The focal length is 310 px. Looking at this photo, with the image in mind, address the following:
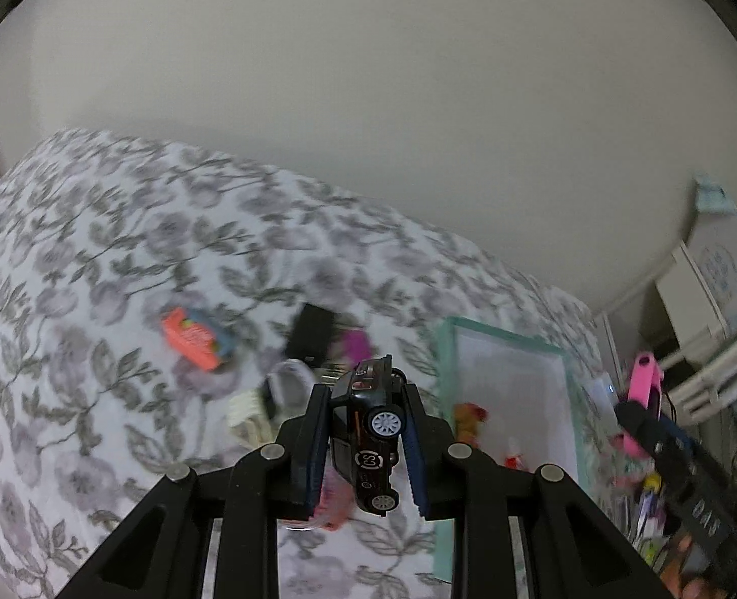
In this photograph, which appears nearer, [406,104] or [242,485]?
[242,485]

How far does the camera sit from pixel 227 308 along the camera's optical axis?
290 mm

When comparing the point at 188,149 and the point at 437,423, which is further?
the point at 188,149

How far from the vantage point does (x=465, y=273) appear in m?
0.45

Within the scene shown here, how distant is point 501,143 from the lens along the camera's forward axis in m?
0.38

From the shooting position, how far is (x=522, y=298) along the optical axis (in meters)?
0.47

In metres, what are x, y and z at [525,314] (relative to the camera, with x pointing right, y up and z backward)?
(0.251, -0.022, -0.453)

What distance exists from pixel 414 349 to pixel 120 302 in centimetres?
32.6

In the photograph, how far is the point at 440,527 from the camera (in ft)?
0.74

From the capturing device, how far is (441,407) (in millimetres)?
307

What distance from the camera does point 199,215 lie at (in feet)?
1.12

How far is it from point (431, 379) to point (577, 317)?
40.5 centimetres

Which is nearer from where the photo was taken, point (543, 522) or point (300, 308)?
point (543, 522)

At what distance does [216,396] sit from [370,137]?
0.39 m

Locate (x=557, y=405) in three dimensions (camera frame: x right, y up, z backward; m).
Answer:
(0.274, -0.150, -0.369)

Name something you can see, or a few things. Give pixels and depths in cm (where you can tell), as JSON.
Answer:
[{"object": "orange box", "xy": [193, 338], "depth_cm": 24.1}, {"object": "black block", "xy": [312, 333], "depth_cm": 27.9}, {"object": "pink watch", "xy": [641, 376]}, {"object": "small black toy car", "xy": [371, 439], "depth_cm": 9.6}]

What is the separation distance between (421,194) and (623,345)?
0.74 meters

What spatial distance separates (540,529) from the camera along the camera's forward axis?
1.87 inches
